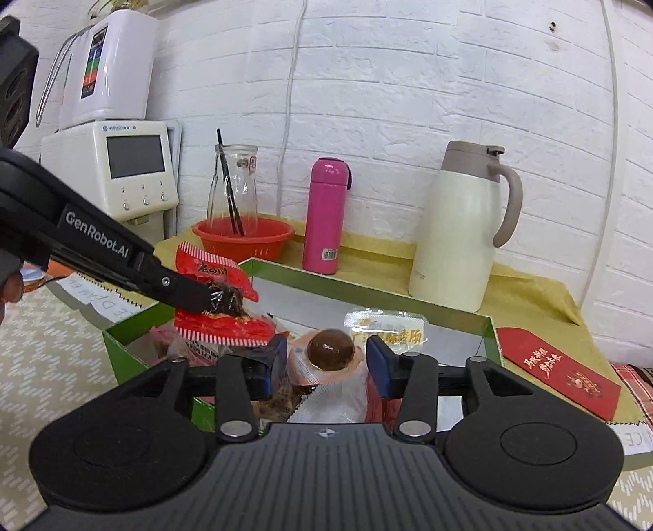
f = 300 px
Point x=293, y=286 is at a depth of thirty-four centimetres.
From the lens, point x=180, y=141 is about sixty-five centimetres away.
The distance from the camera to point x=145, y=225 is sixty-three centimetres.
